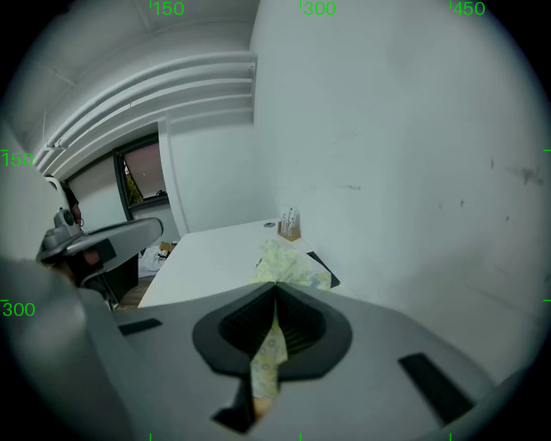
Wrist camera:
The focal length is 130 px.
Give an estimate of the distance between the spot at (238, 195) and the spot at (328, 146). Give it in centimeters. Roughly 122.0 cm
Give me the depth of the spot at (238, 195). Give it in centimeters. Roughly 137.6 cm
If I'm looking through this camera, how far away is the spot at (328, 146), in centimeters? Roughly 28.4 cm
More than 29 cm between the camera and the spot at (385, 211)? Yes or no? No
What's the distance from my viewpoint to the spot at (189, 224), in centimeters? Roughly 123.1 cm
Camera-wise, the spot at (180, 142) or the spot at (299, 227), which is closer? The spot at (299, 227)
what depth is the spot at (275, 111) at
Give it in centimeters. Roughly 56.2 cm
